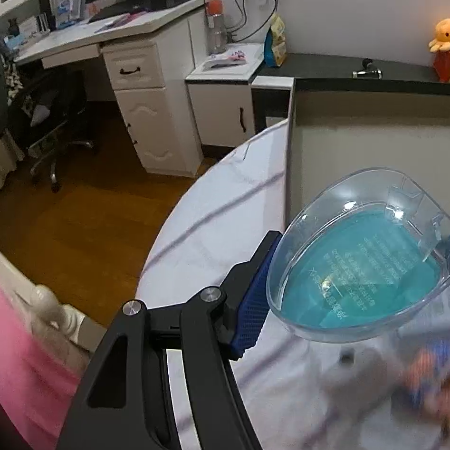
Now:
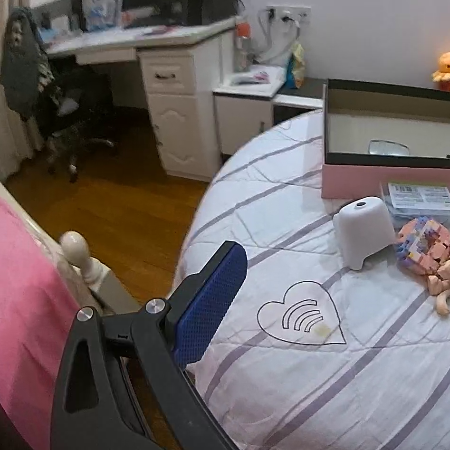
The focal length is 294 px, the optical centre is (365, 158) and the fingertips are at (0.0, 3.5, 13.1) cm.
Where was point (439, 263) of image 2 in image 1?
out of view
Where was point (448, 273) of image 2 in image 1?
out of view
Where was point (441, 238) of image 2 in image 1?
out of view
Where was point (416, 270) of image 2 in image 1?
[431, 413]
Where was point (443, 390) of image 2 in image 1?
out of view
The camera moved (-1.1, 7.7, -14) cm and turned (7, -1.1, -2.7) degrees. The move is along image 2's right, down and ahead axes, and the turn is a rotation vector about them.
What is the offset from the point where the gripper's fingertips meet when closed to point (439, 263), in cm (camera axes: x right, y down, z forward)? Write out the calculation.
Match in image 1: out of view, so can't triangulate
Depth ≈ 25.0 cm
Right of the camera ≈ 6.8 cm
Down from the camera ≈ 9.5 cm
From the fingertips = (right, down, depth) − fingertips = (6.8, 9.5, 25.0) − (0.0, 3.5, 13.1) = (6.8, 6.0, 11.9) cm
Between the fingers? no
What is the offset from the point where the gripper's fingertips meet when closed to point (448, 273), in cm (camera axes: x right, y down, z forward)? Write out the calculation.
Match in image 1: out of view, so can't triangulate
Depth ≈ 22.7 cm
Right of the camera ≈ 7.0 cm
Down from the camera ≈ 9.7 cm
From the fingertips = (right, down, depth) − fingertips = (7.0, 9.7, 22.7) − (0.0, 3.5, 13.1) = (7.0, 6.2, 9.6) cm
Between the fingers? no
